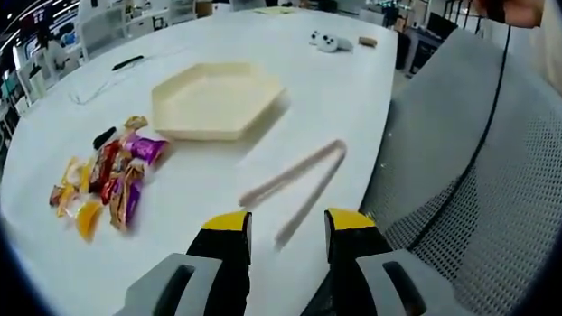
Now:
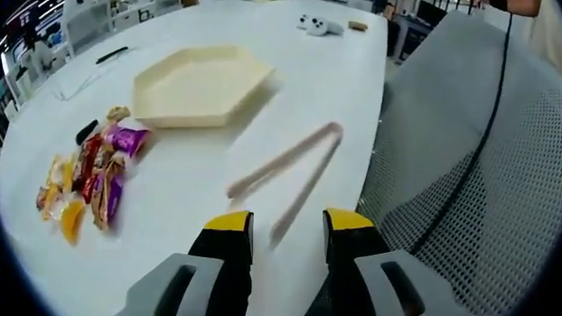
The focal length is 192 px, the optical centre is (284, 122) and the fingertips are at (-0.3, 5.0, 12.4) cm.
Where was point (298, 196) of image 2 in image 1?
[303, 205]
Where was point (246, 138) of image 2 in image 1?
[257, 152]
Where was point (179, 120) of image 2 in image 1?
[195, 133]
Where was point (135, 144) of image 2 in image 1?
[154, 153]
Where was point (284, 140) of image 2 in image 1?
[293, 155]
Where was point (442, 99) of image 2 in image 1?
[443, 117]
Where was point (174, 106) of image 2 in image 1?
[191, 120]
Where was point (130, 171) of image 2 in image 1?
[148, 178]
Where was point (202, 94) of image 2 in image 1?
[217, 109]
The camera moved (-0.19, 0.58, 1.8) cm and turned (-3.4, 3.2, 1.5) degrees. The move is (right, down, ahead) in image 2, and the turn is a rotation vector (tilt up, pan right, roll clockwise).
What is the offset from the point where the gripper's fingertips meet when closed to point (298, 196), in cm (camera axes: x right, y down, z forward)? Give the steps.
Match in image 1: (303, 205)
Lens distortion: small
Without the rotation = (303, 205) rotated by (3.4, -3.2, -1.5) degrees = (294, 191)
Parallax in y = 191 - 196 = -5 px, too small to triangulate
Estimated depth ≈ 15.9 cm
Right of the camera ≈ 1.2 cm
Down from the camera ≈ 6.5 cm
Offset = (right, down, depth) - fingertips = (1.2, 6.5, 15.9) - (-0.3, 5.0, 12.4) = (1.5, 1.5, 3.5) cm
Between the fingers? no
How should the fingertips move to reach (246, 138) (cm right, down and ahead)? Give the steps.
Match in image 1: (257, 152)
Lens distortion: small
Without the rotation = (257, 152) rotated by (3.4, -3.2, -1.5) degrees = (247, 141)
Parallax in y = 141 - 138 = 3 px, too small to triangulate
Estimated depth ≈ 20.3 cm
Right of the camera = (x - centre x) · depth / focal length = (246 - 284) · 20.3 / 192 = -4.0 cm
Down from the camera = (y - centre y) · depth / focal length = (138 - 122) · 20.3 / 192 = 1.7 cm
Offset = (right, down, depth) - fingertips = (-4.0, 1.7, 20.3) - (-0.3, 5.0, 12.4) = (-3.7, -3.3, 7.9) cm
Between the fingers? no
